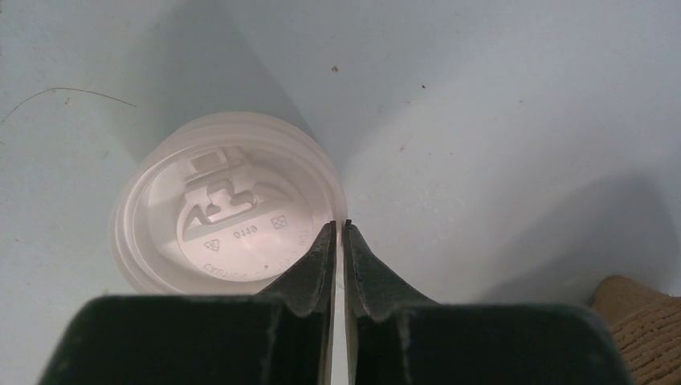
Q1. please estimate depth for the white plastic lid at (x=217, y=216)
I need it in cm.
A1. Around 15.0 cm.

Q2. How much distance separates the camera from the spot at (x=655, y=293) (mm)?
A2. Close to 177 mm.

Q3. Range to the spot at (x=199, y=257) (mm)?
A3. Looks like 158 mm.

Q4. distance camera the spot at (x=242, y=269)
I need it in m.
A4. 0.162 m or so.

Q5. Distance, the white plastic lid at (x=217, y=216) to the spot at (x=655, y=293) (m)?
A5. My estimate is 0.222 m.

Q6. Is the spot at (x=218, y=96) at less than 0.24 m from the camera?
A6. yep

